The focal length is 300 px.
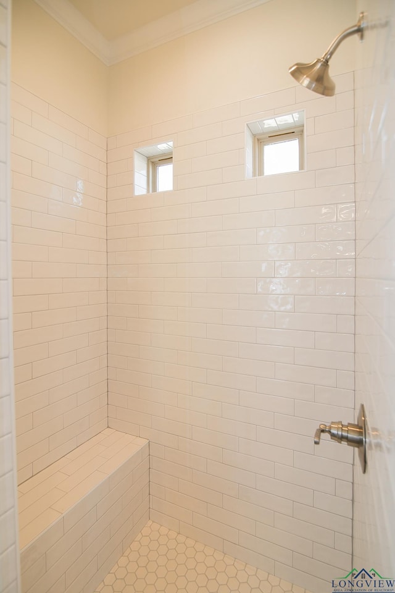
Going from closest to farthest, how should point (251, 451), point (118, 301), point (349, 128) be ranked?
point (349, 128) → point (251, 451) → point (118, 301)

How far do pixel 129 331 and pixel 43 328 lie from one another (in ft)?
1.76

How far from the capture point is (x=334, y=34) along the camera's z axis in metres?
1.44

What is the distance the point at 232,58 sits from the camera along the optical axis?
166cm

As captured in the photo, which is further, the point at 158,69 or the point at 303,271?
the point at 158,69

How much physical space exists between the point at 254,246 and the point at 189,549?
1.80m

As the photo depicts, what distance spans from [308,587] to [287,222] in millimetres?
1866

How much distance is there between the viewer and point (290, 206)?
59.9 inches

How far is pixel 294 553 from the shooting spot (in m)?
1.54

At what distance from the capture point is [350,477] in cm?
141

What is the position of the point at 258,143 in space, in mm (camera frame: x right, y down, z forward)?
(361, -907, 1761)

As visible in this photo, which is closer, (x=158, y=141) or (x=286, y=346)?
(x=286, y=346)

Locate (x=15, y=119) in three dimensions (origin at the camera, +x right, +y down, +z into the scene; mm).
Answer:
(-925, -900, 1510)

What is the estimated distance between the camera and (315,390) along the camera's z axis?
1.49 metres

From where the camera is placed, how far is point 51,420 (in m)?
1.70

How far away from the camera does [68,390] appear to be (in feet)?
5.93

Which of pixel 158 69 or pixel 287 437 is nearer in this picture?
pixel 287 437

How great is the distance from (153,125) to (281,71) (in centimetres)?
80

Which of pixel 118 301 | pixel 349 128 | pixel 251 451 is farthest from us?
pixel 118 301

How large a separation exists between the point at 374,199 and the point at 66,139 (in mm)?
1853

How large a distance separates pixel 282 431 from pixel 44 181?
1.88 metres

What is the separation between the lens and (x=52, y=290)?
1712 millimetres

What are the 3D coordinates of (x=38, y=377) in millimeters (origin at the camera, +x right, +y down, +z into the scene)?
(-875, 443, 1633)
